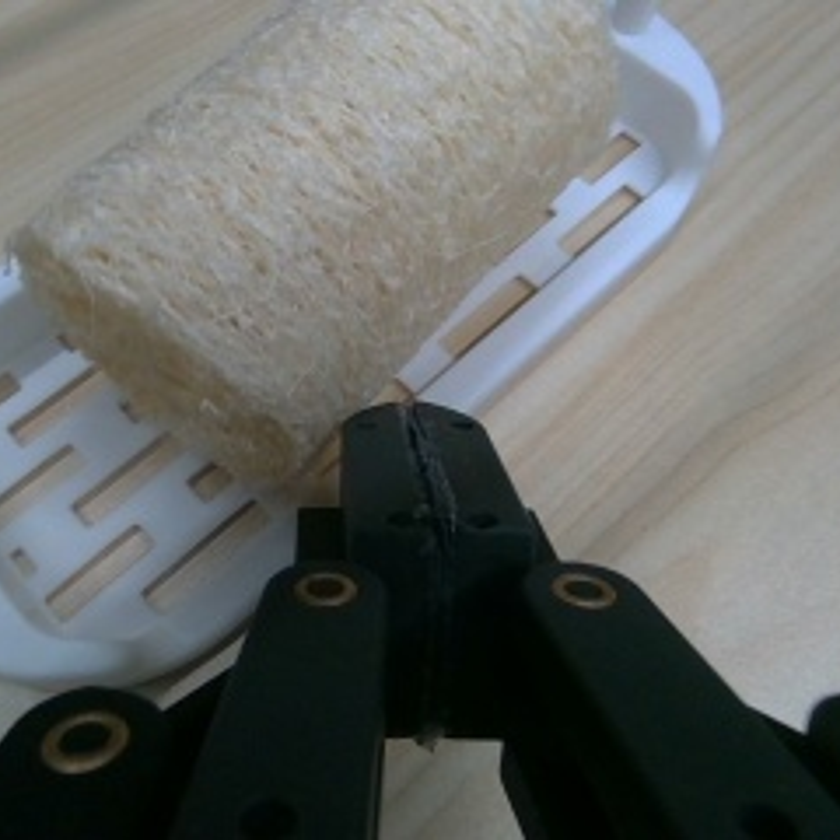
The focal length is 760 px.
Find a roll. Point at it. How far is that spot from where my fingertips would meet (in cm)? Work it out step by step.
Where the fingertips would meet: at (404, 470), depth ≈ 11.4 cm
Roll: at (351, 211), depth ≈ 9.4 cm
Ahead = object depth − fingertip depth = 9.4 − 11.4 = -2.0 cm
Right of the fingertips ≈ -0.8 cm
Down from the fingertips ≈ -3.3 cm
Straight-line distance = √(ahead² + right² + down²) = √((-2.0)² + (-0.8)² + (-3.3)²) = 3.9 cm
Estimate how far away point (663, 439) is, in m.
0.13
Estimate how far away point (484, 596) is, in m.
0.07
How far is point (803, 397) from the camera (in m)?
0.13
